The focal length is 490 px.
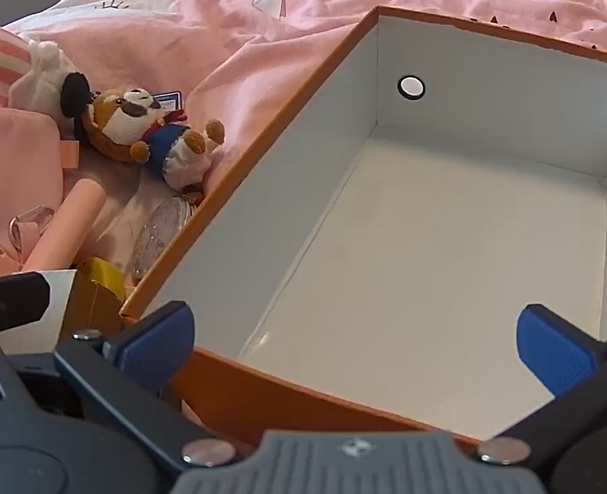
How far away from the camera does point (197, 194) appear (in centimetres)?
38.7

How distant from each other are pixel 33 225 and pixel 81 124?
9.8 centimetres

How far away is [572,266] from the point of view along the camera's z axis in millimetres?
315

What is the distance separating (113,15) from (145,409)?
1.639ft

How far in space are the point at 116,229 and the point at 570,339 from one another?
1.141 feet

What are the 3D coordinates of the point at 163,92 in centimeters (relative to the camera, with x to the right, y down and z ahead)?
(-13.3, -14.0, 44.2)

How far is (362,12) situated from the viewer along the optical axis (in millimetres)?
524

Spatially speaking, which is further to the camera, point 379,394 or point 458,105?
point 458,105

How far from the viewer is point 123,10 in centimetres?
48.5

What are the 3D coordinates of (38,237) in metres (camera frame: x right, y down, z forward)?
(-0.179, -0.002, 0.306)

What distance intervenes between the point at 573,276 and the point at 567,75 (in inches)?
5.74

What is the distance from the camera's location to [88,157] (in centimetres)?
37.8

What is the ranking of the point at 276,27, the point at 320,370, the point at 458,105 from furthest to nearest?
the point at 276,27
the point at 458,105
the point at 320,370

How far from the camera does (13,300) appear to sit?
0.154 metres

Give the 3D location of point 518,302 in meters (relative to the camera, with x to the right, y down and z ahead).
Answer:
(0.138, 0.039, 0.306)

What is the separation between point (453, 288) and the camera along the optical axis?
1.052 ft

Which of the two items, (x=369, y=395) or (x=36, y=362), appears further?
(x=369, y=395)

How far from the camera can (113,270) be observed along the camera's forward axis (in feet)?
1.134

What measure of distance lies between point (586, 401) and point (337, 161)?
317 mm

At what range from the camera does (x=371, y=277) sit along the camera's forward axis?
0.335 meters

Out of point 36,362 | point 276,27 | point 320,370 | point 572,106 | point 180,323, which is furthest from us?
point 276,27

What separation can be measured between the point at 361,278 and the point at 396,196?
79 millimetres

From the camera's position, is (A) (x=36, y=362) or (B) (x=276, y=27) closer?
(A) (x=36, y=362)
